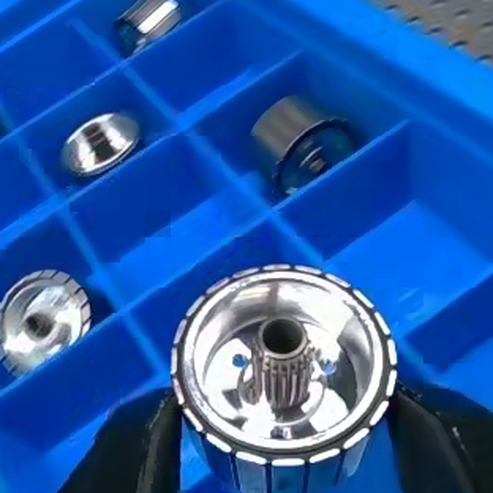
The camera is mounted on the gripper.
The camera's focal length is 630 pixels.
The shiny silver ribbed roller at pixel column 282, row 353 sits 4in from the camera.
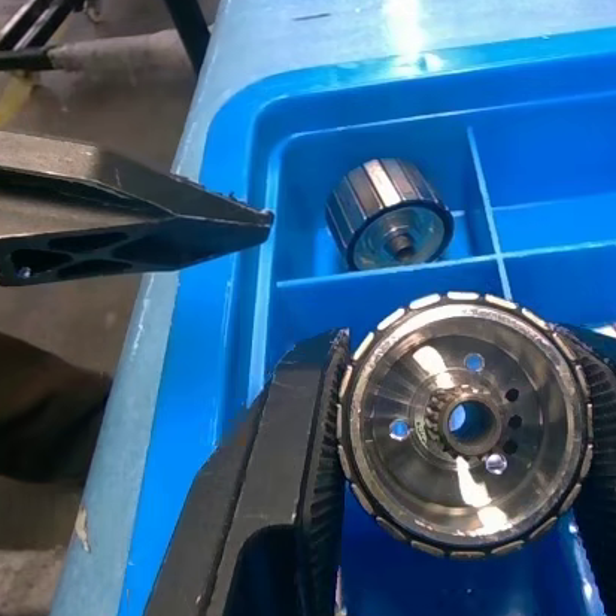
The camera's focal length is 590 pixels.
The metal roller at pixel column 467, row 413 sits 3in from the camera.
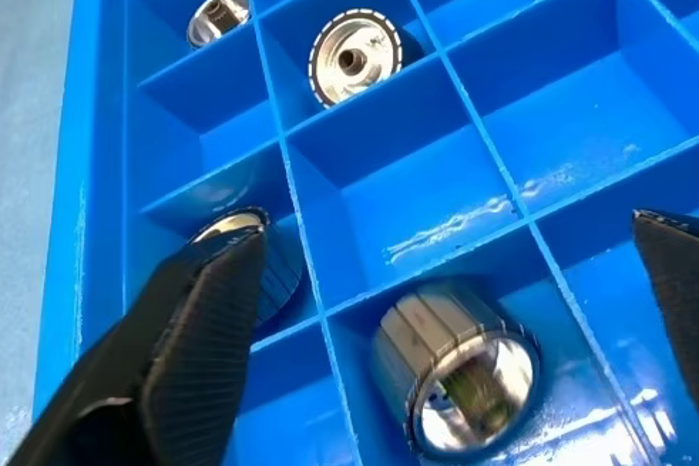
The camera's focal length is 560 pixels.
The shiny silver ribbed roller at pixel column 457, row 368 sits 5in from the camera.
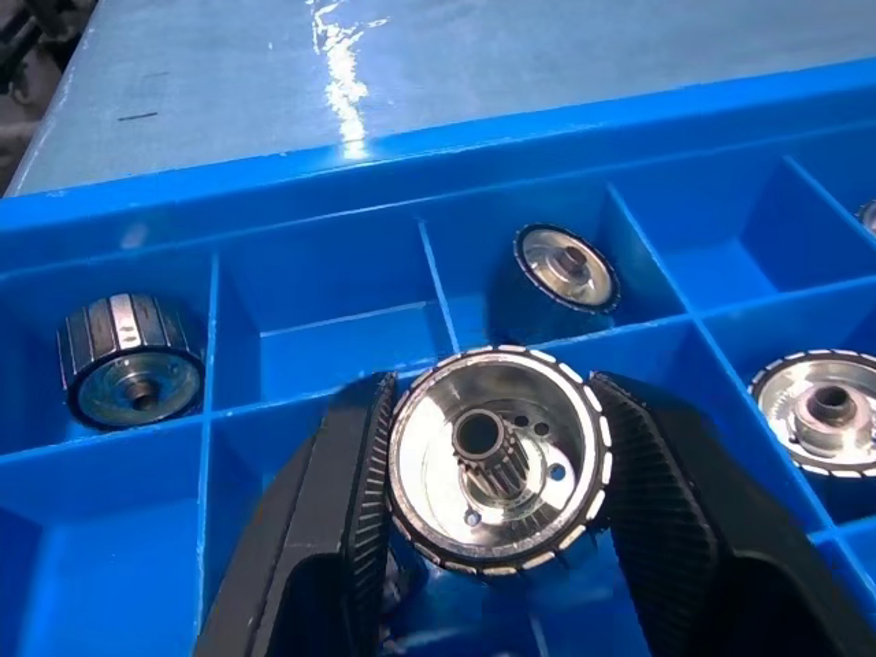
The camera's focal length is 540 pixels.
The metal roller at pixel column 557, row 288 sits 6in from the camera.
